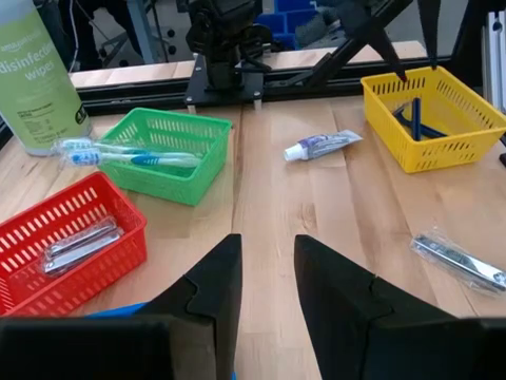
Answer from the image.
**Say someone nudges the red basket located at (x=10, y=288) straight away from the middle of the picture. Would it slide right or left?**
left

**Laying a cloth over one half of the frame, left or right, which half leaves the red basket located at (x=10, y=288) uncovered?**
right

